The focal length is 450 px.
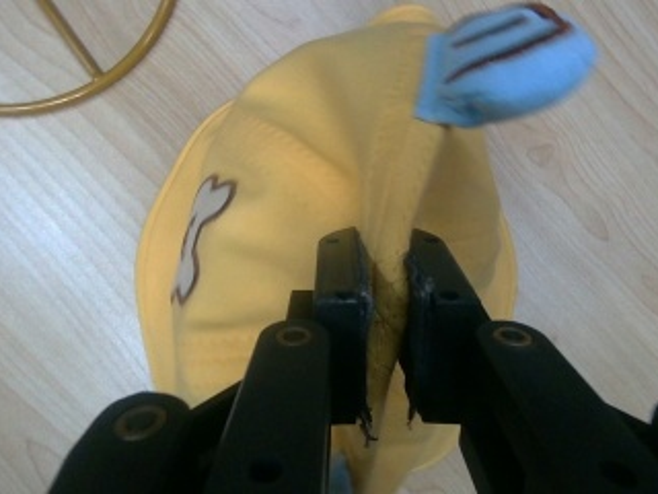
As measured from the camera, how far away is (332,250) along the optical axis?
0.319 feet

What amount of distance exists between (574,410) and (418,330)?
0.030 meters

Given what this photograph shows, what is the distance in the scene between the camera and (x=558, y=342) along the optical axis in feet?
0.776

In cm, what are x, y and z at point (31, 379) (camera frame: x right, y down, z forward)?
(-13.8, 6.2, 20.6)

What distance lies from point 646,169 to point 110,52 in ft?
0.931

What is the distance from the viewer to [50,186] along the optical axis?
0.207m

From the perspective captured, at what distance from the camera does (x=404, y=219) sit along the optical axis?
96 mm

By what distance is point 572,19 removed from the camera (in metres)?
0.237

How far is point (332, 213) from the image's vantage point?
12.1 centimetres

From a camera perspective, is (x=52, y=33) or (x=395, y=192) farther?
(x=52, y=33)

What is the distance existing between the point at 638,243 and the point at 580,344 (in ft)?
0.210

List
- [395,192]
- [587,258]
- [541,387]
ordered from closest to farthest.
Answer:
[541,387], [395,192], [587,258]

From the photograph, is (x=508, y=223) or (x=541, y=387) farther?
(x=508, y=223)

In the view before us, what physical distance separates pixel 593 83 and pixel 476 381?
0.232 m

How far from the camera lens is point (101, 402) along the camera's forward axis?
0.210 metres

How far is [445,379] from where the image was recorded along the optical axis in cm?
8.0

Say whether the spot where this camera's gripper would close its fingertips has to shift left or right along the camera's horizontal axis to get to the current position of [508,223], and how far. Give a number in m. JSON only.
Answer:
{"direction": "right", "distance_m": 0.085}

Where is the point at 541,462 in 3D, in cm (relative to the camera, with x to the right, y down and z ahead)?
(2.4, 2.4, 5.0)

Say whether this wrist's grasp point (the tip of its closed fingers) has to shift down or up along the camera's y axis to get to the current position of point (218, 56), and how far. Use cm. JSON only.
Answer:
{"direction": "up", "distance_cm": 10.0}

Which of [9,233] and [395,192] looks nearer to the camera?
[395,192]

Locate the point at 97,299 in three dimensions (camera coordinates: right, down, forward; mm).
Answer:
(-109, 25, 210)

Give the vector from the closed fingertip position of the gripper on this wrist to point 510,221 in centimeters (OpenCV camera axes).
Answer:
(8.6, -2.2, 12.1)

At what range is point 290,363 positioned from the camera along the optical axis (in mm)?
66

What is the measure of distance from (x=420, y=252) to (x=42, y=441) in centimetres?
21.0

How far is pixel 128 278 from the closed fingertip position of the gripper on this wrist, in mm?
144

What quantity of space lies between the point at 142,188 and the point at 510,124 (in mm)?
188

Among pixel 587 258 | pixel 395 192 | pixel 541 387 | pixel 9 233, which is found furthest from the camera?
pixel 587 258
